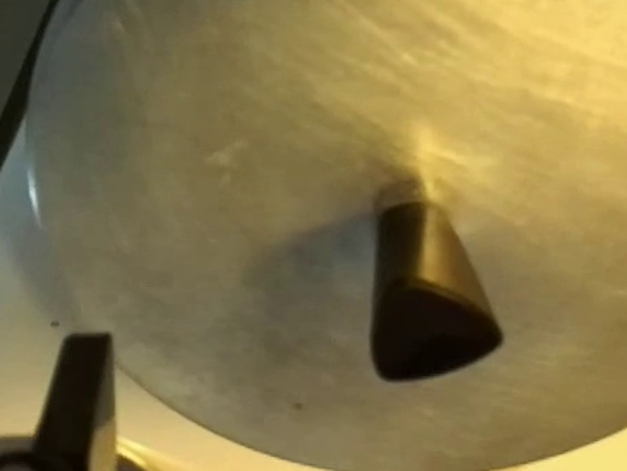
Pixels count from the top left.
Q: depth of the surface at column 254, row 442
(Unit: centimeters) Answer in JSON.
A: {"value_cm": 24.3}
Q: The surface at column 245, row 144 is how far from the camera, in centimeters? Answer in JSON.
A: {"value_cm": 19.5}
Q: Can you tell how far the surface at column 389, row 372 is from the camera, in centimeters? Answer in JSON.
A: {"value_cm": 18.0}
Q: In terms of distance from the camera, does the surface at column 79, row 388 exceed the surface at column 476, row 262? Answer in JSON.
A: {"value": false}
